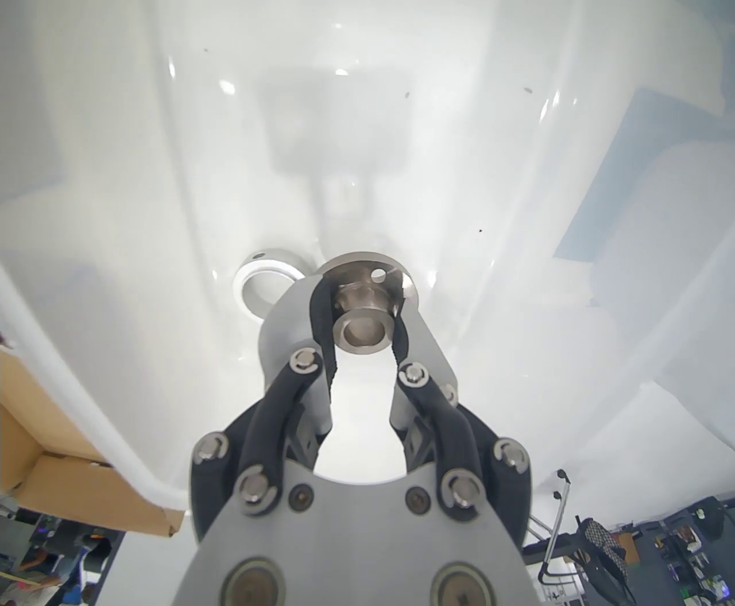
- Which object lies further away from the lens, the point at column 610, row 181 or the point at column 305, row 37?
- the point at column 610, row 181
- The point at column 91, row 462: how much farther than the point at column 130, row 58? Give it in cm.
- The point at column 91, row 462 is farther by 21.7cm.
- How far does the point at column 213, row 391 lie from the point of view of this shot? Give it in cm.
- Roughly 24.0cm from the viewpoint.
